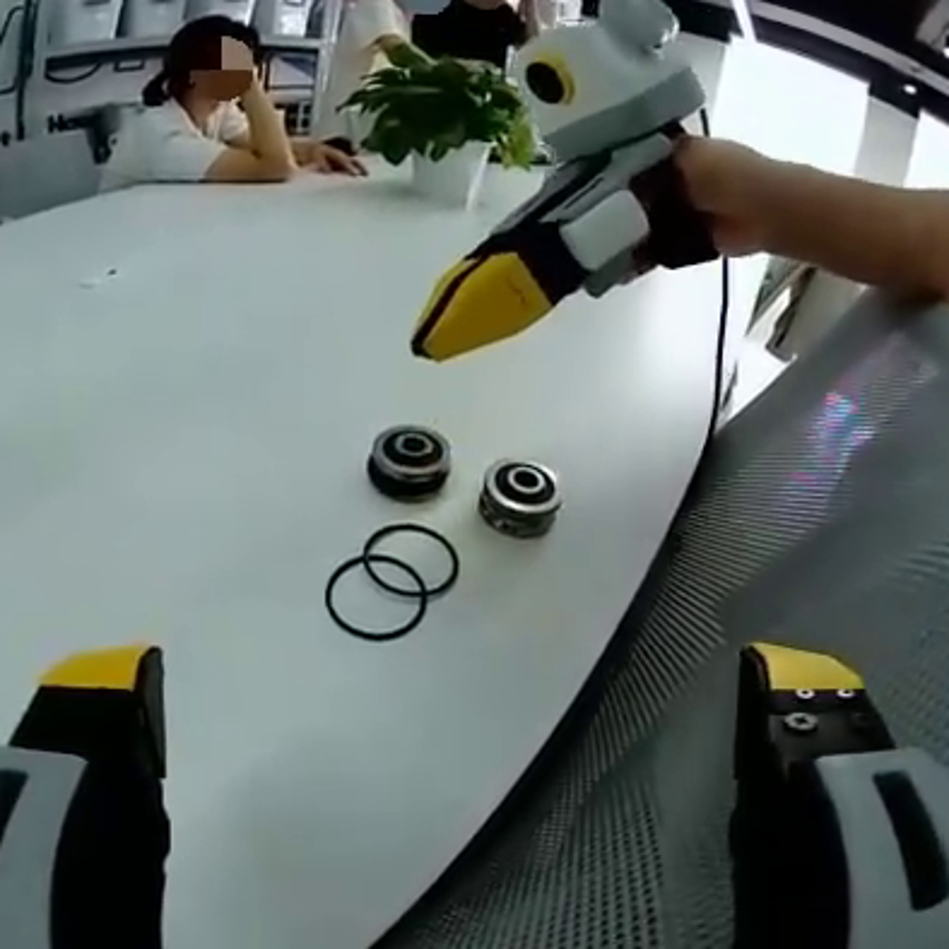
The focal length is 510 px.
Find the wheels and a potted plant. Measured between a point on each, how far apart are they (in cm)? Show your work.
Wheels: at (408, 463), depth ≈ 25.6 cm
Potted plant: at (441, 102), depth ≈ 77.6 cm
Offset in the image plane ≈ 58.9 cm
Depth offset = 77.6 - 25.6 = 52.0 cm
Distance = √(offset in the image plane² + depth offset²) = √(58.9² + 52.0²) = 78.6 cm
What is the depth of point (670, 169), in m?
0.181
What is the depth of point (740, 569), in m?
0.224
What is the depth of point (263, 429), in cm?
28.5
